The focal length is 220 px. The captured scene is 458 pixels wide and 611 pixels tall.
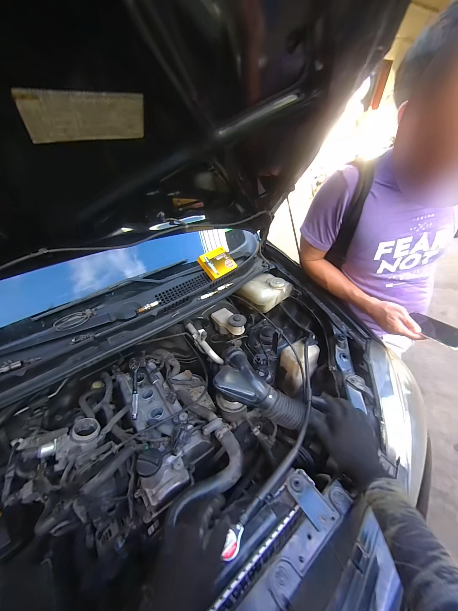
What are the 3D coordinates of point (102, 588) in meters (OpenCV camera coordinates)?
(-0.335, 0.751, 0.590)

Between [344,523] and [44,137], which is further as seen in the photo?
[344,523]

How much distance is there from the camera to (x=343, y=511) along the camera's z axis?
41.9cm

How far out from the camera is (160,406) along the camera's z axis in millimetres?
691

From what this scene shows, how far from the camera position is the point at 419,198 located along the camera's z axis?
0.573 metres

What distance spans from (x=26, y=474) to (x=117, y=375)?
0.295 meters

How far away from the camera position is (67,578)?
2.038ft

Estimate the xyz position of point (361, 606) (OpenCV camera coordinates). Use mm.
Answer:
(228, 519, 384)

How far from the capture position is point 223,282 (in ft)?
2.389

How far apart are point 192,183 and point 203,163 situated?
0.537m

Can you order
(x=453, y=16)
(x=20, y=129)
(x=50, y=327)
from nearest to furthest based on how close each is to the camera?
(x=20, y=129), (x=453, y=16), (x=50, y=327)

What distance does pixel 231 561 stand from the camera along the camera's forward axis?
0.375 metres

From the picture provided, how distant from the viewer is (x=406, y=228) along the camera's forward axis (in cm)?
58.8

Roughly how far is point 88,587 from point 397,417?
3.021ft

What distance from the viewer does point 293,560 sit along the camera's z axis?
0.374 metres

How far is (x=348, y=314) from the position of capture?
0.738 m

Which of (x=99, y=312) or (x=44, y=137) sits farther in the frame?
(x=99, y=312)

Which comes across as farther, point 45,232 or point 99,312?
point 99,312

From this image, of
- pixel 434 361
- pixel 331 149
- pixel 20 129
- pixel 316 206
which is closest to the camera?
pixel 20 129

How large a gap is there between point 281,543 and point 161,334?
68.6 centimetres

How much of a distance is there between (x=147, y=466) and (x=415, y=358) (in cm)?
207.1

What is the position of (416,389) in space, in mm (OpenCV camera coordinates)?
(544, 245, 647)

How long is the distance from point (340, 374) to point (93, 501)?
0.681 meters
